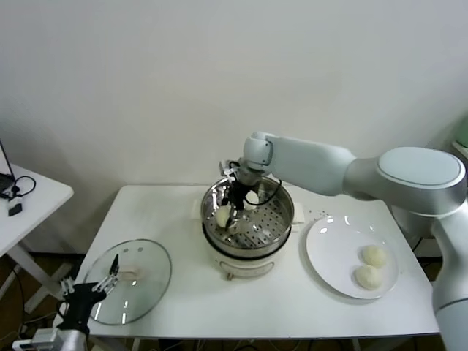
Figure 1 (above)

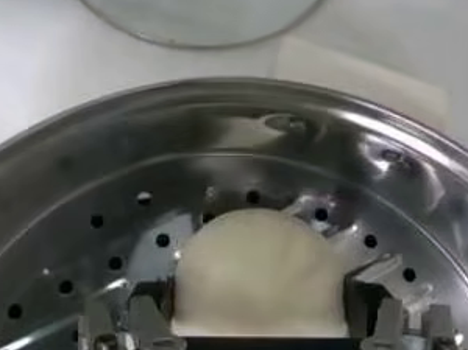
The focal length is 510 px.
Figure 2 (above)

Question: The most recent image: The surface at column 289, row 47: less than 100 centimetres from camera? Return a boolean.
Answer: True

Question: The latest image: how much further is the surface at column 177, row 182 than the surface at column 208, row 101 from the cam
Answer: 5.1 centimetres.

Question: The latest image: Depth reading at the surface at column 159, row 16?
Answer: 44.1 centimetres.

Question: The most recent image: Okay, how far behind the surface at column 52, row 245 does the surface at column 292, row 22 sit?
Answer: 20.3 centimetres.

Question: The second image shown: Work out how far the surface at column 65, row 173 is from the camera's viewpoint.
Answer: 22.1 centimetres.

